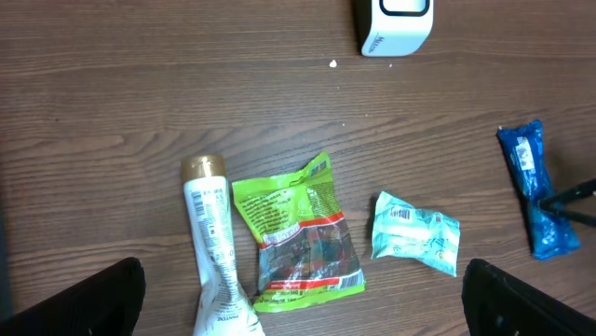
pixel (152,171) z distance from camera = 35.7 cm
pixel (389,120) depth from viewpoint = 43.1 cm
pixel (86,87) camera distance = 35.9 cm
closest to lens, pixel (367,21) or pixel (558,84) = pixel (367,21)
